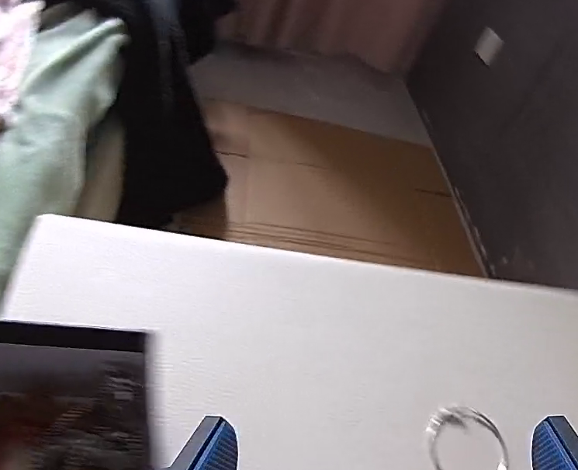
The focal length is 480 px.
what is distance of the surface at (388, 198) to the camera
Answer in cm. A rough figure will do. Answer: 116 cm
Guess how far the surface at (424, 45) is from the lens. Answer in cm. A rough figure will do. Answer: 155 cm
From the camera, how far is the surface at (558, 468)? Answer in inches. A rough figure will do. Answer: 3 in
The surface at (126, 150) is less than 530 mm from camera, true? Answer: no
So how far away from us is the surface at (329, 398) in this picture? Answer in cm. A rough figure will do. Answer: 24 cm
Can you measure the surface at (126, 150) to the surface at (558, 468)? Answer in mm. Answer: 704 mm
